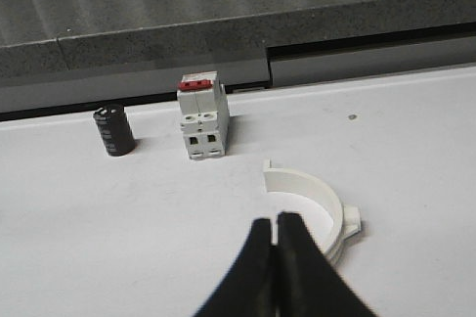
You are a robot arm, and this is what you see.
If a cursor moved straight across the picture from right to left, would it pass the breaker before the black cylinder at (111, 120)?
yes
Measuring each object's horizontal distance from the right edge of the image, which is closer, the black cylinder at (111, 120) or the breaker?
the breaker
